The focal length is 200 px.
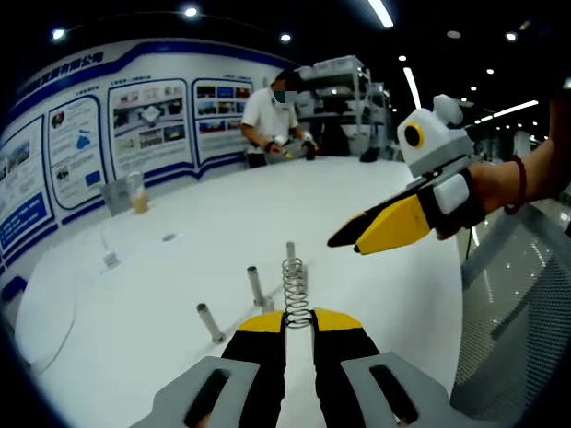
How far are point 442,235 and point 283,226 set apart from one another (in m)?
0.36

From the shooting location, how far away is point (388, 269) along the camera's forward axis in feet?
0.89

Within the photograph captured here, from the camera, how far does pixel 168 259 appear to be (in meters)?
0.35

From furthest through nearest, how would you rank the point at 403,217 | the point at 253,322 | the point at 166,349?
1. the point at 166,349
2. the point at 403,217
3. the point at 253,322

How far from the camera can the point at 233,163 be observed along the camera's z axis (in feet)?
8.36

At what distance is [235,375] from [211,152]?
99.43 inches

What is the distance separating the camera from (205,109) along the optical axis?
6.590ft

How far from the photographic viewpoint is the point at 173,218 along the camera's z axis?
572mm

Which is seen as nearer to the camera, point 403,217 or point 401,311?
point 403,217

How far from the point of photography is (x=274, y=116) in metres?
1.45

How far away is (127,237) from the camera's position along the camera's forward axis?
1.494 feet

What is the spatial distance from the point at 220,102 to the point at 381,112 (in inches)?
103.12

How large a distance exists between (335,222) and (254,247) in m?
0.20

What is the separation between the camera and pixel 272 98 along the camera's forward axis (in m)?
1.40

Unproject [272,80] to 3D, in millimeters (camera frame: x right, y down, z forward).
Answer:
(-236, -2154, 2618)

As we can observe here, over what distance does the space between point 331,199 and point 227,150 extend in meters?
2.18

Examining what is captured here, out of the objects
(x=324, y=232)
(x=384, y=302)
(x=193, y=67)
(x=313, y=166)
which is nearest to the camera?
(x=384, y=302)

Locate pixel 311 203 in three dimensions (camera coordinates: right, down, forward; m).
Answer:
(0.078, -0.030, 0.578)

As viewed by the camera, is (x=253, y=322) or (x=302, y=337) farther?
(x=302, y=337)

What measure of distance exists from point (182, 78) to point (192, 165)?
1098mm

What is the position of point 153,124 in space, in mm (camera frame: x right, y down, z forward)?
(-1417, -958, 1575)

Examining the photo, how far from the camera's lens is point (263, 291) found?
260 mm
